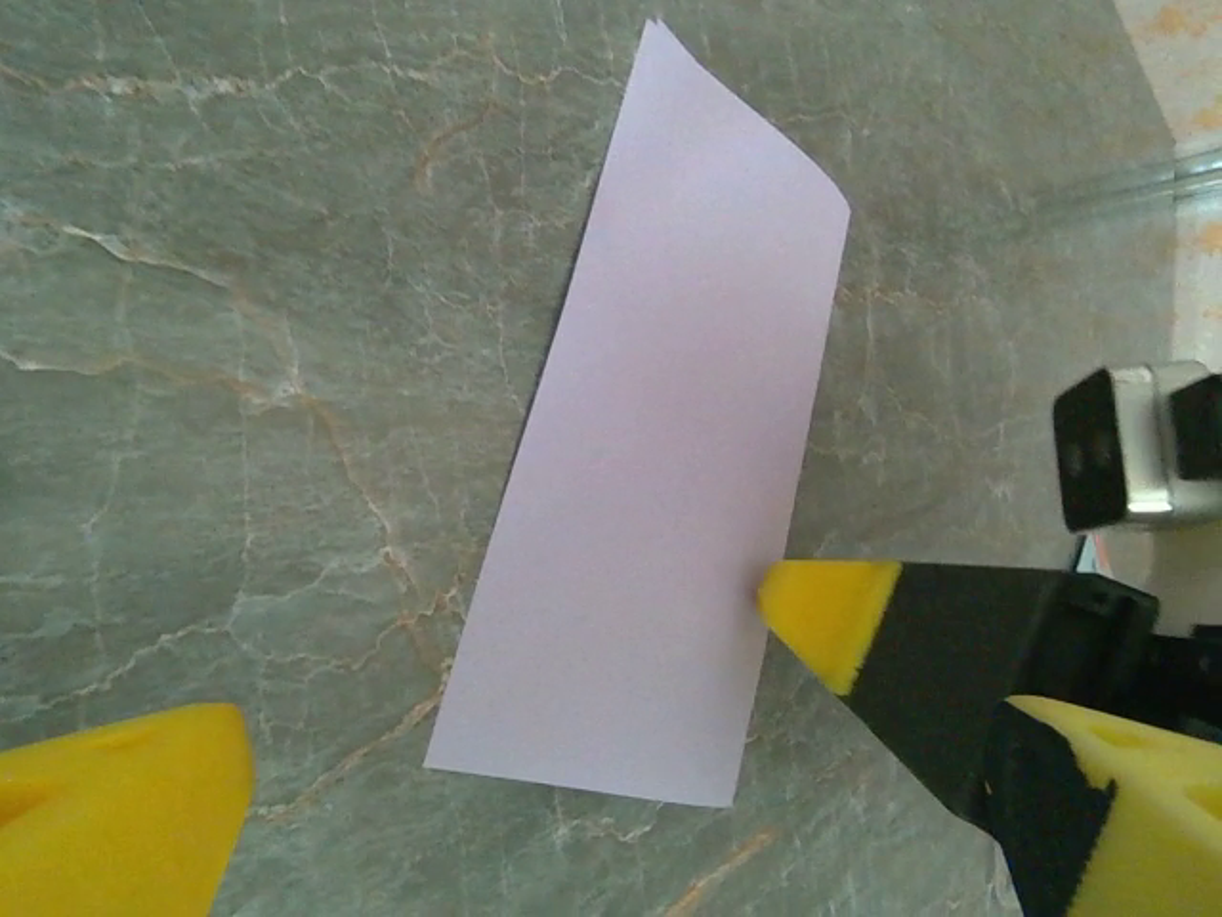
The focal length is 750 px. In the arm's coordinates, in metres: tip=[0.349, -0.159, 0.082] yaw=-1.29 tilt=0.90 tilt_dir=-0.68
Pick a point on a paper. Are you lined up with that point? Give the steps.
Paper: at (604, 677)
Spot straight below the gripper: (351, 650)
Offset right in the picture ≈ 0.067 m
Offset up in the picture ≈ -0.018 m
Picture right, in the arm's axes = (cos(yaw), sin(yaw)) = (cos(-1.29), sin(-1.29)) = (0.277, -0.961)
Picture up, in the arm's axes = (-sin(yaw), cos(yaw)) = (0.961, 0.277)
Move = offset right · picture right + offset up · picture up = 0.067 · (0.277, -0.961) + (-0.018) · (0.961, 0.277) = (0.001, -0.069) m
New position = tip + move = (0.349, -0.159) + (0.001, -0.069) = (0.350, -0.228) m
Length of the move = √(0.001² + (-0.069)²) = 0.069 m
Lined up (within 0.02 m)? 0.069 ≥ 0.02, so no
